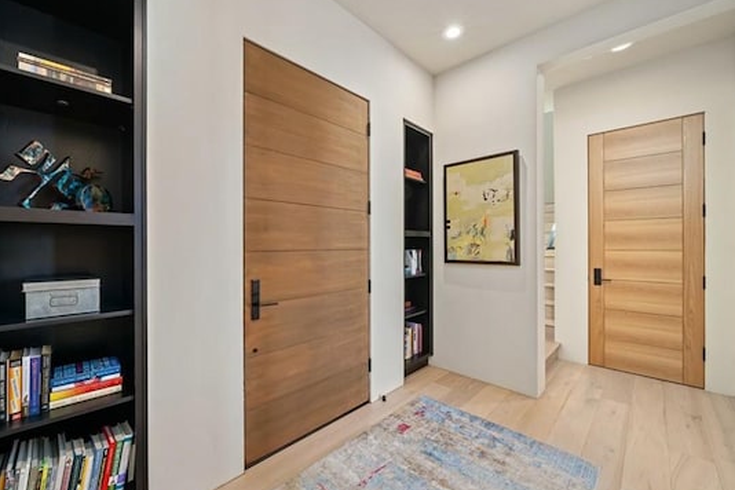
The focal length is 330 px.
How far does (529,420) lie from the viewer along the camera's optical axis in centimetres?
235

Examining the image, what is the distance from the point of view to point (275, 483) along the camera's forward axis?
1.65m

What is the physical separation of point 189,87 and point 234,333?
4.00 feet

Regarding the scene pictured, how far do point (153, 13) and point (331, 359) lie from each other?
2.08m

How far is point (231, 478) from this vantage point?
166cm

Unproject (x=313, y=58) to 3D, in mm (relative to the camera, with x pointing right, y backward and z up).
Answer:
(-357, -2151, 1185)

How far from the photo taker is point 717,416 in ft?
8.02

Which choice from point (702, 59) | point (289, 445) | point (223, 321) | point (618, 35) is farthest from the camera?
point (702, 59)

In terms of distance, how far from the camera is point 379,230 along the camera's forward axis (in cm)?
265

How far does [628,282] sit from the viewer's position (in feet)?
10.7

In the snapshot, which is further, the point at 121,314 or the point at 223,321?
the point at 223,321

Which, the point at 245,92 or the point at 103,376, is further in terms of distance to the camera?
the point at 245,92

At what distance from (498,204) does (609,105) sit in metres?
1.64

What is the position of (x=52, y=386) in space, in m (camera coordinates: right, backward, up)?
(-1.25, -1.24, -0.56)

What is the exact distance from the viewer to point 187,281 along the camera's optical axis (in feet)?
4.98

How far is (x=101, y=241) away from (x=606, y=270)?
4.03 metres

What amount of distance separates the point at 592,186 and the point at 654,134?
60cm

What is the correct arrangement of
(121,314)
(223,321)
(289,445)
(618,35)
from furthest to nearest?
(618,35)
(289,445)
(223,321)
(121,314)

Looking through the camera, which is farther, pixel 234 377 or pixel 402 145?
pixel 402 145

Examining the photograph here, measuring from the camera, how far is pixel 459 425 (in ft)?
7.37

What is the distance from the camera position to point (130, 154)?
1.45m

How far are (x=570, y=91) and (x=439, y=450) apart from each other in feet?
11.8

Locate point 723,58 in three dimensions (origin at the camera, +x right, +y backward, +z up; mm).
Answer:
(2805, -2865, 1472)
